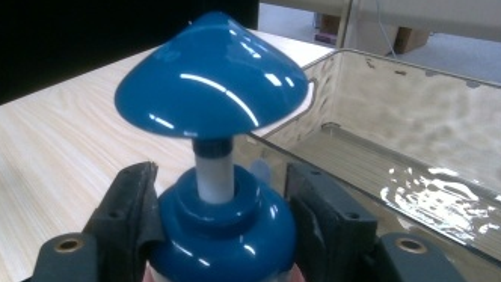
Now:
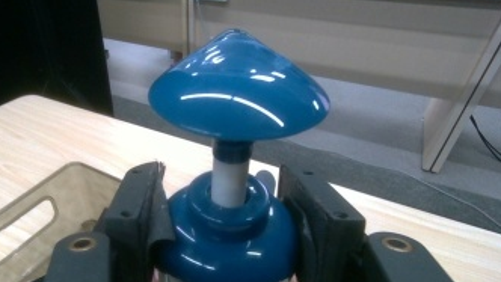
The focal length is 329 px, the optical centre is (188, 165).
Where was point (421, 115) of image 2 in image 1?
out of view
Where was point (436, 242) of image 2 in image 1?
out of view
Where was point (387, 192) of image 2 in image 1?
out of view
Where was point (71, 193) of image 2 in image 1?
[328, 85]
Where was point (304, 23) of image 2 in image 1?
out of view
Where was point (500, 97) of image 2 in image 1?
out of view
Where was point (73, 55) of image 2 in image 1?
[228, 12]
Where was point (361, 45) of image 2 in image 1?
out of view
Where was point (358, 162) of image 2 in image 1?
out of view
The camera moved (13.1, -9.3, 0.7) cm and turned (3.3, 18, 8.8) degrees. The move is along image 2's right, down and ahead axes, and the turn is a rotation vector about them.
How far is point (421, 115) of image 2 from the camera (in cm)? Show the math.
In image 1: out of view, so can't triangulate
Depth ~ 194.1 cm
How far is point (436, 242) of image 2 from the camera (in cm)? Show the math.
In image 1: out of view, so can't triangulate
Depth ~ 32.2 cm
